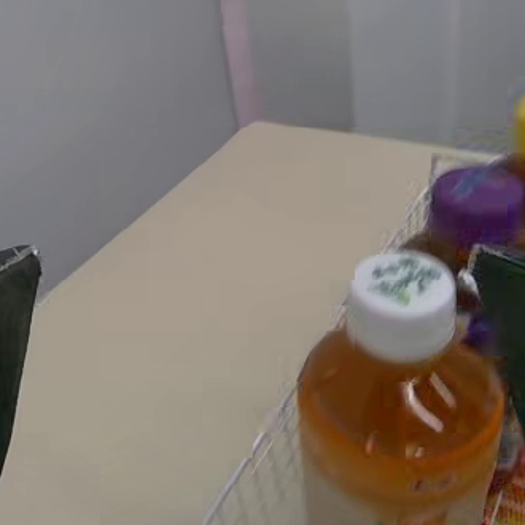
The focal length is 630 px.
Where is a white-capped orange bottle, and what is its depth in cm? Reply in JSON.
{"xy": [398, 403], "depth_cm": 18.0}
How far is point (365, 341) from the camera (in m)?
0.17
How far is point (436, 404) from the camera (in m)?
0.18
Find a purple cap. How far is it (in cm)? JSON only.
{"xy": [476, 207], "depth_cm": 21.0}
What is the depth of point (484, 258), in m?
0.10
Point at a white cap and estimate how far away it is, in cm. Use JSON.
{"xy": [401, 303], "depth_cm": 17.1}
